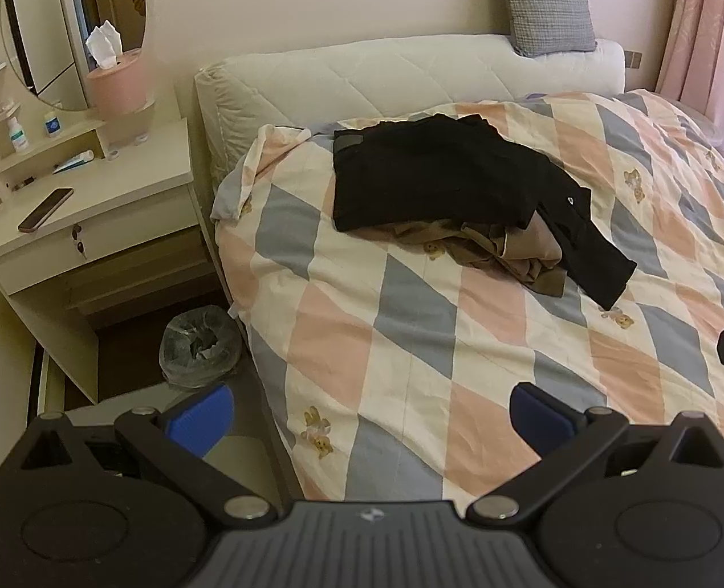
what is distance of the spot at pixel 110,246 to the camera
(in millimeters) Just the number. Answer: 850
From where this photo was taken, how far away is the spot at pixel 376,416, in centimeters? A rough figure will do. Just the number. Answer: 55
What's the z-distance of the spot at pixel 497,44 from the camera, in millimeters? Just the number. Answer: 1105
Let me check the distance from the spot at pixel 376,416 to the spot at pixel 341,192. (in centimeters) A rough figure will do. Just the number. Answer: 37
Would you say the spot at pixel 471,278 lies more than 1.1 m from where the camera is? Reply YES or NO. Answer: NO
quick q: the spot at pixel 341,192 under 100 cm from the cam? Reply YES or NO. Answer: YES
